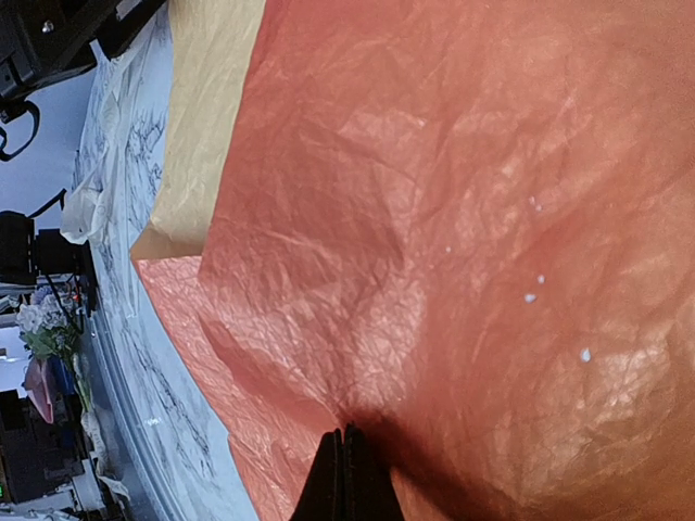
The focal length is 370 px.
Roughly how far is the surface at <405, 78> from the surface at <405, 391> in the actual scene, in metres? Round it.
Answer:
0.07 m
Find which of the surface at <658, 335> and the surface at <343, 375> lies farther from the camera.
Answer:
The surface at <343, 375>
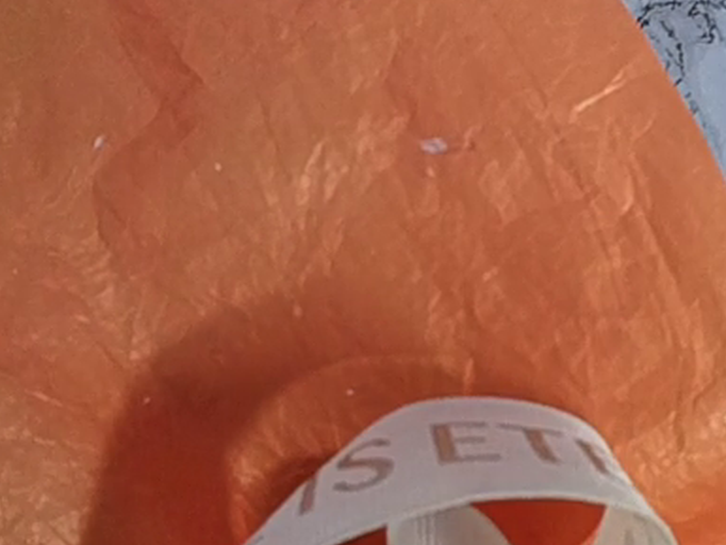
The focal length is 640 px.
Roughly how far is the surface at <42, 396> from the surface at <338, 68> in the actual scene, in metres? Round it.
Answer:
0.06 m
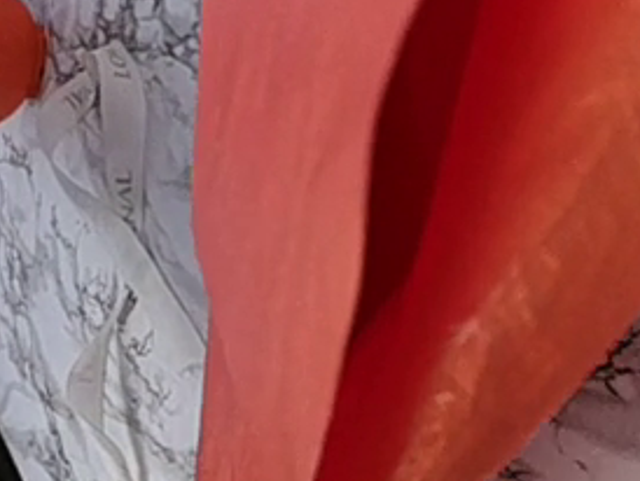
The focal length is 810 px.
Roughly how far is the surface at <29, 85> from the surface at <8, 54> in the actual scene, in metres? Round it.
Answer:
0.03 m
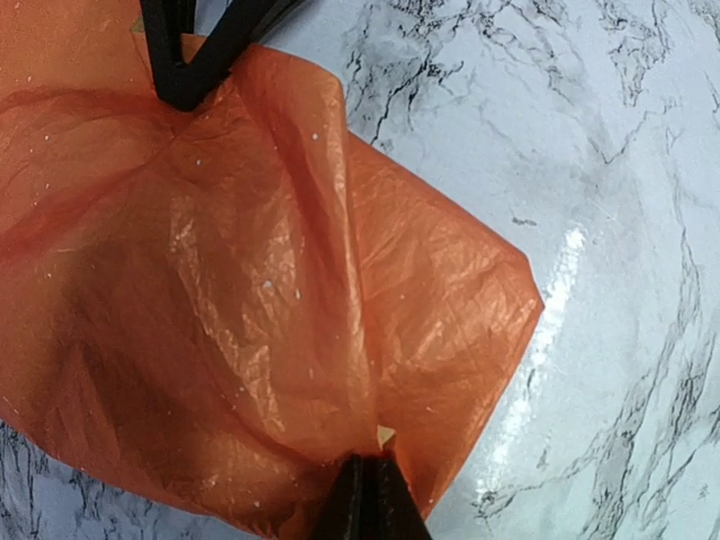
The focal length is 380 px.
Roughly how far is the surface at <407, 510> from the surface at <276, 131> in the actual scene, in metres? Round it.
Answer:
0.10 m
